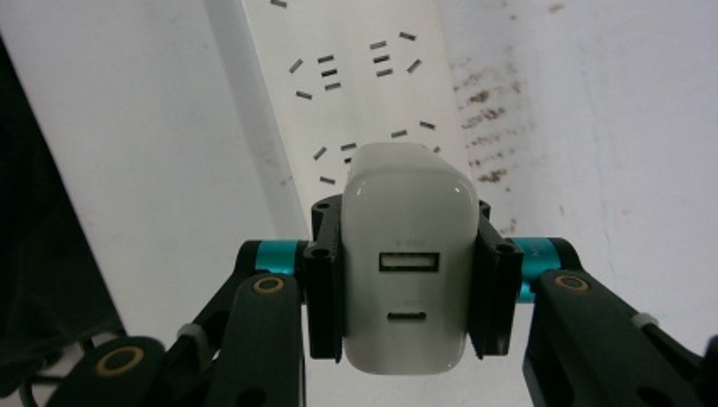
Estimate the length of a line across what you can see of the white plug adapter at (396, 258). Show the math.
Real span ≈ 2.9 cm
Edge pixels: (344, 258), (471, 258)
Apparent span = 471 − 344 = 127 px
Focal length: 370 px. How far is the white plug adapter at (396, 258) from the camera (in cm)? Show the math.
Distance from the camera = focal length × real span / apparent span = 370 × 2.9 / 127 = 8.4 cm
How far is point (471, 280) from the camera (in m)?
0.087
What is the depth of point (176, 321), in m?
0.226
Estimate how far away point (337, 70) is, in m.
0.172
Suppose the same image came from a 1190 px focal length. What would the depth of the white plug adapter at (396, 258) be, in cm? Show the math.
Distance from the camera = focal length × real span / apparent span = 1190 × 2.9 / 127 = 27.2 cm
